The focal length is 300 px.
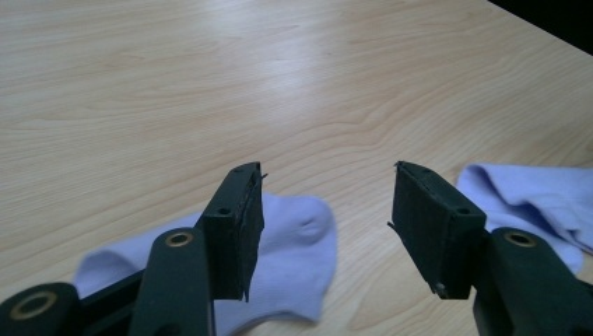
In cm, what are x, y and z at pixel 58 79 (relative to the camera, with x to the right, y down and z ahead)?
(-20.3, -7.6, 25.5)

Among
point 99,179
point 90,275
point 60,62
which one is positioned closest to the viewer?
point 90,275

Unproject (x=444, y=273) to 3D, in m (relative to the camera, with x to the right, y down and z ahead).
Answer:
(0.036, 0.026, 0.074)

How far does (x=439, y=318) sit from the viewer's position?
168 mm

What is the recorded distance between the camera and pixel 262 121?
249 mm

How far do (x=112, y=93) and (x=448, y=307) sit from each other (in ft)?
0.952

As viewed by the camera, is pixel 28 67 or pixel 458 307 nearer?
pixel 458 307

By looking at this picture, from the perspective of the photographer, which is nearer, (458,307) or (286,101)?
(458,307)

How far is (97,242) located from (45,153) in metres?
0.086

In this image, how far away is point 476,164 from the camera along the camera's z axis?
0.225 m

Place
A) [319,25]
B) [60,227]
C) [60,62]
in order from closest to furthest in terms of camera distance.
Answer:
[60,227] → [60,62] → [319,25]

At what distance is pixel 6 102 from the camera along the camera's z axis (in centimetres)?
23.3

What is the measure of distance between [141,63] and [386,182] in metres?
0.241

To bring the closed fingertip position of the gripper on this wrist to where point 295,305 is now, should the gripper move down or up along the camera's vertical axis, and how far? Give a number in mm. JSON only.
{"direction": "down", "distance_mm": 63}

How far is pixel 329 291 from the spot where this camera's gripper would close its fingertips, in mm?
85

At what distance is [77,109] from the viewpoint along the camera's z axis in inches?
9.31

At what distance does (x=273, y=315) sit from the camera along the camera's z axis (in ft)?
0.511

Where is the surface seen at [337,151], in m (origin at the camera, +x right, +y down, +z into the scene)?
(0.032, -0.013, 0.236)

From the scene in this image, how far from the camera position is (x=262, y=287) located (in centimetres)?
15.9

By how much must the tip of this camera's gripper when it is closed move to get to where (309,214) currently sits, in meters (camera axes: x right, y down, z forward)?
(-0.002, 0.020, 0.067)

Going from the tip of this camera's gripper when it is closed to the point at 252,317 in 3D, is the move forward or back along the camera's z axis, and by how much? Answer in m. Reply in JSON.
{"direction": "forward", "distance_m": 0.039}

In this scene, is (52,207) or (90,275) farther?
(52,207)

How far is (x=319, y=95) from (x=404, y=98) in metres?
0.081

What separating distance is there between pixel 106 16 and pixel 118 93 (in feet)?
0.438

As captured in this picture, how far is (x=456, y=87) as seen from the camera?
304mm

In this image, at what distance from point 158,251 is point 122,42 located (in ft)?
1.003

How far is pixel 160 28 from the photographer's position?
31.8 centimetres
